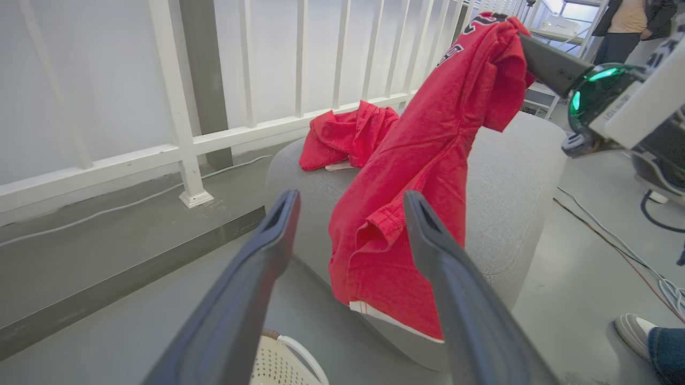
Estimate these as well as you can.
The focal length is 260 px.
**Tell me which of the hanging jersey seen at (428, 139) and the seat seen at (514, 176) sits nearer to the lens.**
The hanging jersey is nearer the lens.

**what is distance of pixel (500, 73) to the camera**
About 18.8 centimeters from the camera.

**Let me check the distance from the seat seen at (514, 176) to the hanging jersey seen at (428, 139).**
Looks like 48.6 centimeters.

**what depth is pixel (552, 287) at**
I'd estimate 78.1 centimeters.

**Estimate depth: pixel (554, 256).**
Roughly 90.6 centimeters.

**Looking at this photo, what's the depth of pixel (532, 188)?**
I'd estimate 56.5 centimeters.

